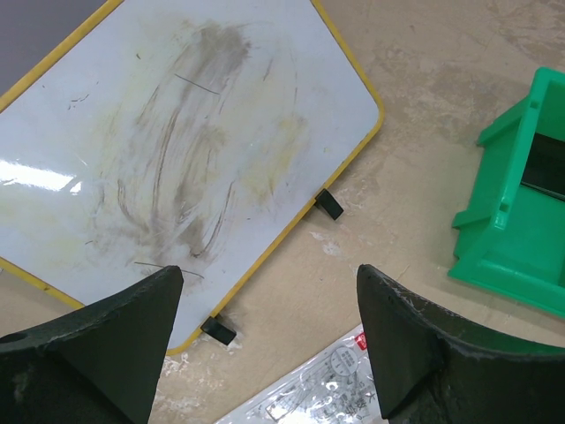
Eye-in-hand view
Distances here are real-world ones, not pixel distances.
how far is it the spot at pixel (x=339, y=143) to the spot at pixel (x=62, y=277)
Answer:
~24.4 centimeters
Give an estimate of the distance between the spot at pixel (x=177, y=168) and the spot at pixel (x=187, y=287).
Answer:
~9.7 centimeters
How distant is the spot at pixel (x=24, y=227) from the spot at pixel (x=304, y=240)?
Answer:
~21.9 centimeters
